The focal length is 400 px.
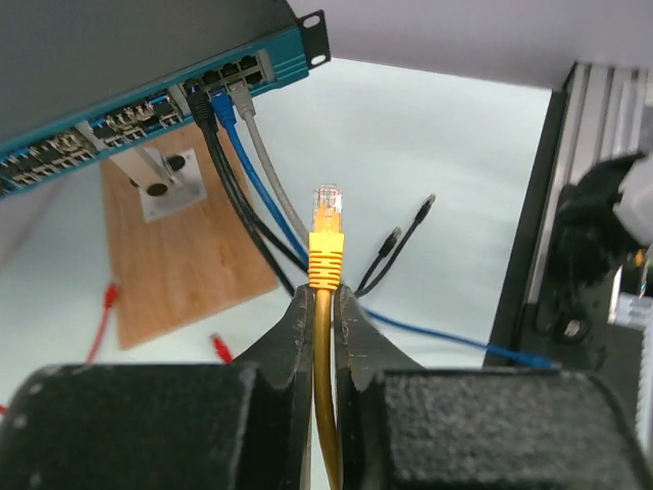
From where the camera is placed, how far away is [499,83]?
590 millimetres

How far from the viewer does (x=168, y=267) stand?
1.800 feet

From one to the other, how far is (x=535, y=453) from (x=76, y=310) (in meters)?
0.648

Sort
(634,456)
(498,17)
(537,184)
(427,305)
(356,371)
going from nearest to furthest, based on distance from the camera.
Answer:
(634,456)
(356,371)
(427,305)
(537,184)
(498,17)

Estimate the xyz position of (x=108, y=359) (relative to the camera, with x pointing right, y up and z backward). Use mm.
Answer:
(-290, -146, -517)

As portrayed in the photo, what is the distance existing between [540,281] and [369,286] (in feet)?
0.654

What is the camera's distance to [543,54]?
58.9 centimetres

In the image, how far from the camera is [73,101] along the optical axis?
266 mm

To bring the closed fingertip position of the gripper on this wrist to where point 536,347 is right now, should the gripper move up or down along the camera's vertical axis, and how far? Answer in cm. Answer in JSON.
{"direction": "down", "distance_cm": 9.1}

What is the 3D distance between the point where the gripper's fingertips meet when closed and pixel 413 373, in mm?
116

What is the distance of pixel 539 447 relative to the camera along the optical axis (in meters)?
0.031

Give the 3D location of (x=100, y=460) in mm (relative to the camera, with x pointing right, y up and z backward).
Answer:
(-18, -16, -30)

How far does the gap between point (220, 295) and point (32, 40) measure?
1.053 ft

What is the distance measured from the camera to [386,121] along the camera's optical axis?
0.596 m

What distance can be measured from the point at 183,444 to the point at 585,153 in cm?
61.7

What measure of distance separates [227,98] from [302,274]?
0.917 feet

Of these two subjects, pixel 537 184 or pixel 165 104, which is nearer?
pixel 165 104

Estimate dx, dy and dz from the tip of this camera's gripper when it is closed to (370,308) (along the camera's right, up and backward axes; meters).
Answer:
(0.052, -0.056, -0.338)

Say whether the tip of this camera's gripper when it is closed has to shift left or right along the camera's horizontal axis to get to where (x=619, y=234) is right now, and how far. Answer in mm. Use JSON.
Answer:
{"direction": "right", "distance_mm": 254}

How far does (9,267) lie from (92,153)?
0.465 m

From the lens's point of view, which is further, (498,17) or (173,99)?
(498,17)

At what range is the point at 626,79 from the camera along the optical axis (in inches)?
21.76

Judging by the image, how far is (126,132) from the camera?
27.9 cm

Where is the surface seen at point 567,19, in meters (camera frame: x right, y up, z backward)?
(0.324, 0.310, -0.537)

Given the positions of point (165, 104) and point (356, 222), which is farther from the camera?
point (356, 222)

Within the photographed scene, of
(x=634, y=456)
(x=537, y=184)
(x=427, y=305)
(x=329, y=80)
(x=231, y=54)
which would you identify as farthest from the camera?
(x=329, y=80)

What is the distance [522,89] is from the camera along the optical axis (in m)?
0.579
